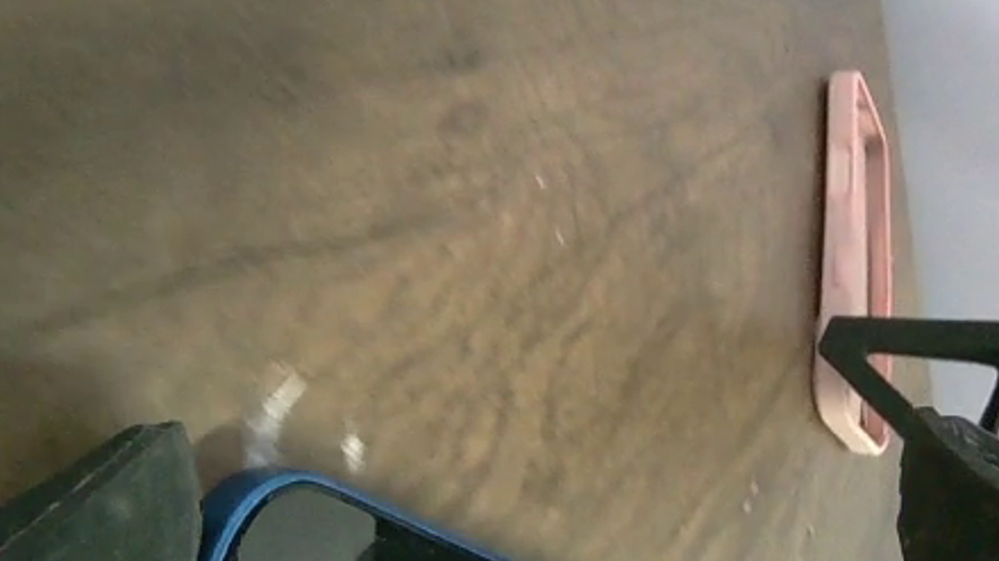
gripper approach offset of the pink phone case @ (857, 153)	27.7 centimetres.
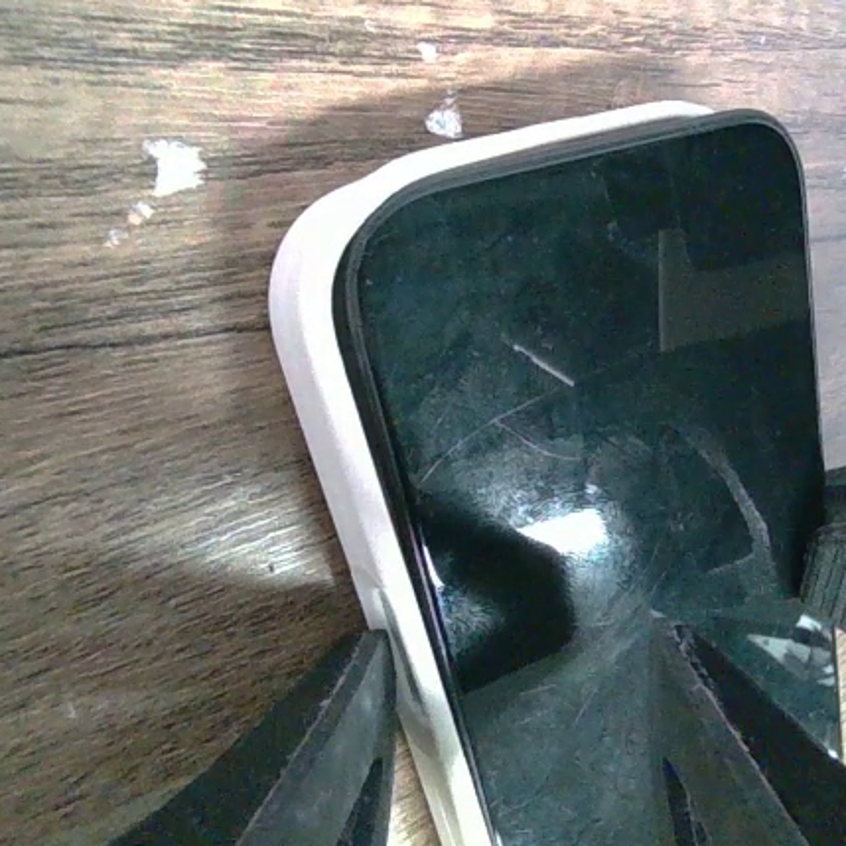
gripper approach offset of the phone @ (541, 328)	1.1 centimetres.
